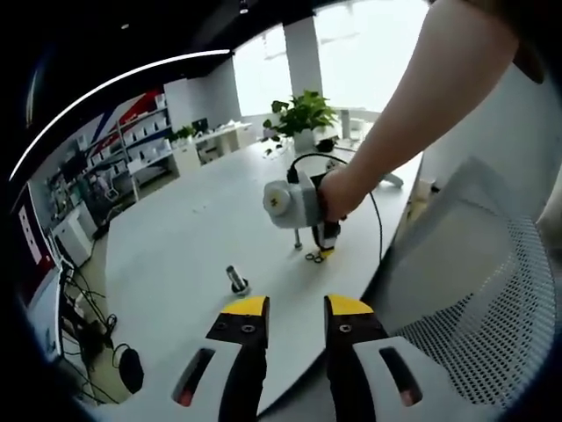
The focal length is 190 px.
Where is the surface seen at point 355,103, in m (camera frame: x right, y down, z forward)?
(0.899, -1.588, 2.218)

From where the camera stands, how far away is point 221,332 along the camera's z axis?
0.229 ft

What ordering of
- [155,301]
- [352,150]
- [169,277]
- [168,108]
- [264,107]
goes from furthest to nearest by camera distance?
[168,108]
[264,107]
[352,150]
[169,277]
[155,301]

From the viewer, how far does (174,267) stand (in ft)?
1.311

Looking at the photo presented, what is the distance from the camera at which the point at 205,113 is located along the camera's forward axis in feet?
15.633

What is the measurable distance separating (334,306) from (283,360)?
0.210 meters

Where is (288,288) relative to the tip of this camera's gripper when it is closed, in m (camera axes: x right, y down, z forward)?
(-0.005, 0.089, 0.206)

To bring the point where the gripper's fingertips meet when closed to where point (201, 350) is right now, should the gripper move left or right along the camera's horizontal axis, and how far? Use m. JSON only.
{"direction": "left", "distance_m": 0.034}

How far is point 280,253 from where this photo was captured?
409 millimetres

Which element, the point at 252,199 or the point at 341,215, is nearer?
the point at 341,215

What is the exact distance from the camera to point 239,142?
3.278m

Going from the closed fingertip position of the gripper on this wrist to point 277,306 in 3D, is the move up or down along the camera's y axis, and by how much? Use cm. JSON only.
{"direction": "down", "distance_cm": 11.2}

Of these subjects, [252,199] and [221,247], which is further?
[252,199]

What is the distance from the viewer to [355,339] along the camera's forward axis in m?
0.066

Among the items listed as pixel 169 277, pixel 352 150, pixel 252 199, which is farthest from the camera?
pixel 352 150

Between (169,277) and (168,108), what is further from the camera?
(168,108)

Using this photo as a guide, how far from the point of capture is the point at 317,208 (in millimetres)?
262

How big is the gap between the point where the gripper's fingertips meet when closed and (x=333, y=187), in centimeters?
16.0

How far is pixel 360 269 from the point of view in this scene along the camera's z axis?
1.120 ft

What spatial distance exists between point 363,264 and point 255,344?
0.330 metres

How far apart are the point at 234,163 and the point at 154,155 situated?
2.702m

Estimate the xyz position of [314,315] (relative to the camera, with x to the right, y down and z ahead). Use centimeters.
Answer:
(3.7, 16.9, 27.8)

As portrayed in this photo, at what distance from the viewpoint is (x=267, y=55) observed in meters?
2.767

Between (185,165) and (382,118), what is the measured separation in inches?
127.64

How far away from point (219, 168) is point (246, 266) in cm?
80.4

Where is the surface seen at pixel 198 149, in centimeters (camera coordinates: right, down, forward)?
(-247.1, -169.7, 426.3)

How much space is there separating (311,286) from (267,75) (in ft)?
13.463
